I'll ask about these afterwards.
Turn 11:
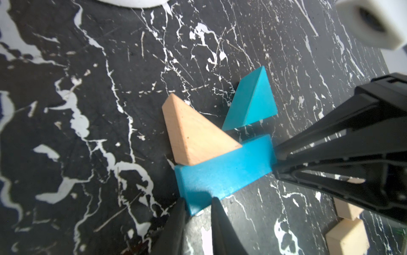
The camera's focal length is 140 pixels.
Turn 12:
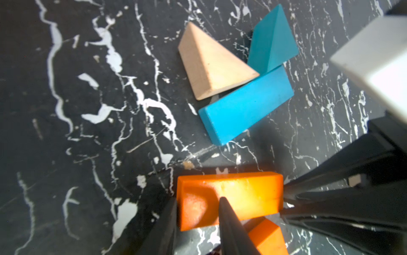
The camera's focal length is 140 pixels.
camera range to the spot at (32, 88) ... 7.9 centimeters
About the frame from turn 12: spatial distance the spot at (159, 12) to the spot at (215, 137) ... 9.8 centimeters
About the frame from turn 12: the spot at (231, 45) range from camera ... 12.9 centimeters
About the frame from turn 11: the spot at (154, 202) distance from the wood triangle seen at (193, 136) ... 5.0 centimeters
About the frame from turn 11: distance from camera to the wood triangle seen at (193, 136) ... 8.6 centimeters
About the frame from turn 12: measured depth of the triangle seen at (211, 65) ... 8.7 centimeters
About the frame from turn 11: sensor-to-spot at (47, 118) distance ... 7.9 centimeters
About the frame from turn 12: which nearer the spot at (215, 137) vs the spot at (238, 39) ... the spot at (215, 137)
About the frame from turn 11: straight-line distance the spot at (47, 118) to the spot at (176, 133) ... 7.1 centimeters
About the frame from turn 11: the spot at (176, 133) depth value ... 9.0 centimeters
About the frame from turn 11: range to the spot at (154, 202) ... 9.4 centimeters
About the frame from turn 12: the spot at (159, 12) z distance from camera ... 10.8 centimeters
